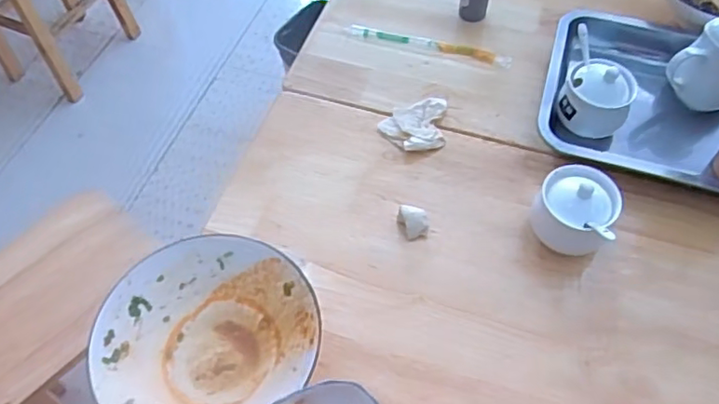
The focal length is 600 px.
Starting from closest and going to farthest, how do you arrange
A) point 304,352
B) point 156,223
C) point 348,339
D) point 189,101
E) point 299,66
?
1. point 304,352
2. point 348,339
3. point 299,66
4. point 156,223
5. point 189,101

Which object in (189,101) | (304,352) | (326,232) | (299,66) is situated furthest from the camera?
(189,101)

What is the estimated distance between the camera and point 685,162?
0.848 metres

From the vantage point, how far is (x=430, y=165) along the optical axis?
2.469 ft

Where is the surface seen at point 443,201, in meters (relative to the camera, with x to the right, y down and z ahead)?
(0.102, -0.001, 0.725)

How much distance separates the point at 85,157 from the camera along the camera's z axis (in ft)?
5.710

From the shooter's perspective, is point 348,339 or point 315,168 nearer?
point 348,339

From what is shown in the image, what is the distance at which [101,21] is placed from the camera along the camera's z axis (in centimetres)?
211.9

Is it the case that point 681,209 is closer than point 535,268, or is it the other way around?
point 535,268

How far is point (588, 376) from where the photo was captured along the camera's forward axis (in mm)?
604

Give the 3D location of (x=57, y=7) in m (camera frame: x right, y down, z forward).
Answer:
(-0.998, -0.642, 2.003)

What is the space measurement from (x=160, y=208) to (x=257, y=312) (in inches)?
43.47

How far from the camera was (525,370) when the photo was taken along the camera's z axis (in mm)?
598

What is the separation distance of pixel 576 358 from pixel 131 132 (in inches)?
59.45

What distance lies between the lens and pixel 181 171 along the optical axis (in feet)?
5.580

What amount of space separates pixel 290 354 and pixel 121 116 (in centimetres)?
144.5

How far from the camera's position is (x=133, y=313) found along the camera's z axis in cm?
58.5

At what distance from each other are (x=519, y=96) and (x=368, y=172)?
0.789 feet

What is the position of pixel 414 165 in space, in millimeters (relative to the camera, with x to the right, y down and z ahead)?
(69, -46, 752)

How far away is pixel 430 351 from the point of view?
613mm

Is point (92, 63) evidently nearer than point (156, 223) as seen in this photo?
No

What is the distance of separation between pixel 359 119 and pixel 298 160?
0.334 ft

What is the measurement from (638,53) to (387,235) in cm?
48.9
